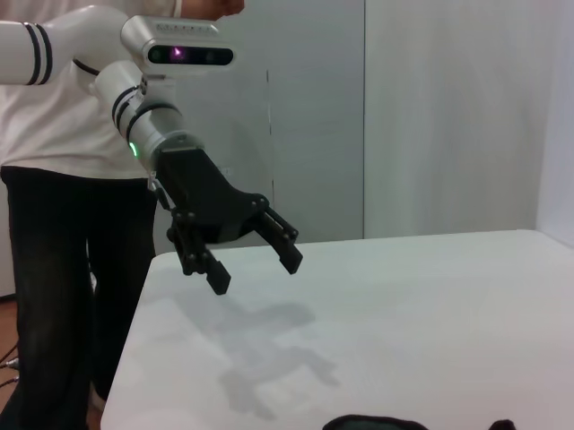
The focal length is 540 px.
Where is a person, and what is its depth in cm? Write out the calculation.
Location: (73, 225)
Opposite edges: (12, 246), (153, 246)
Size in the image = 153 − 12 = 141 px
True size ≈ 32.9 cm
Depth = focal length × true size ÷ size in the image = 540 × 32.9 ÷ 141 = 126.0 cm
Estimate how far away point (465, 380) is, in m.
0.48
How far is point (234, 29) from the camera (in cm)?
177.8
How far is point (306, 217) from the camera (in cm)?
200.1
